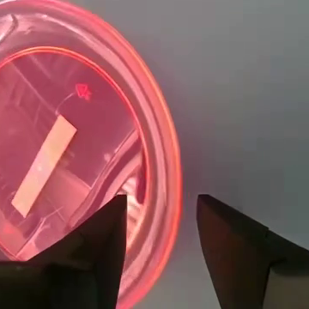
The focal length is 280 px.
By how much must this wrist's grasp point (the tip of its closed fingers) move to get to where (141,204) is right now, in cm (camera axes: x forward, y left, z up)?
(1.0, 0.8, -0.1)

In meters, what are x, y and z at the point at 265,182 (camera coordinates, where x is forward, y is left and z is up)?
(0.108, -0.042, -0.011)

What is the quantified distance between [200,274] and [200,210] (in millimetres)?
39

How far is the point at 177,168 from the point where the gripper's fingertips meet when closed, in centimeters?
1.7

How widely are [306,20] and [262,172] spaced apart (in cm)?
5.4

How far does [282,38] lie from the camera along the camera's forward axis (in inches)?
3.92

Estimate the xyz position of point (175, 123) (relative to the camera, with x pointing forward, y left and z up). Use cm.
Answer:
(11.6, -0.8, 1.3)

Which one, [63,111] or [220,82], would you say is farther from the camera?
[63,111]

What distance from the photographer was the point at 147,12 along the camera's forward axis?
11.5cm

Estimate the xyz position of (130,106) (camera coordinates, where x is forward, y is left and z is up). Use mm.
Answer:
(118, 11, 20)

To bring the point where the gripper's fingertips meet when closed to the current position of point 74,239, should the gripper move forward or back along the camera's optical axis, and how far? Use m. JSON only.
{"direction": "back", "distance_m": 0.043}

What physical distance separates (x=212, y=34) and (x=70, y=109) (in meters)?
0.069

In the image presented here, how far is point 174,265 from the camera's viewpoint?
126 mm

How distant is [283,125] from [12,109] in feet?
0.420

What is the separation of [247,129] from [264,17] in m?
0.040

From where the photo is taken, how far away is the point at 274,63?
0.101 m

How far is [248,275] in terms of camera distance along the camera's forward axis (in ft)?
0.224

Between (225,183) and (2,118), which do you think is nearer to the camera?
(225,183)

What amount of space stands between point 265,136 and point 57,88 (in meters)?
0.094

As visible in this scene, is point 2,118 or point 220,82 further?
point 2,118

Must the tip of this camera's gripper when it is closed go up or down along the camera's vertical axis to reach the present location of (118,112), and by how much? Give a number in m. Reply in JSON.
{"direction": "up", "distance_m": 0.038}

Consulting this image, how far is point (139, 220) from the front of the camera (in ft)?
0.397

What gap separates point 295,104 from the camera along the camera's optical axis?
0.101 metres

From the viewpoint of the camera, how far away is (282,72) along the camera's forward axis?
101mm

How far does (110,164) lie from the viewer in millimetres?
124
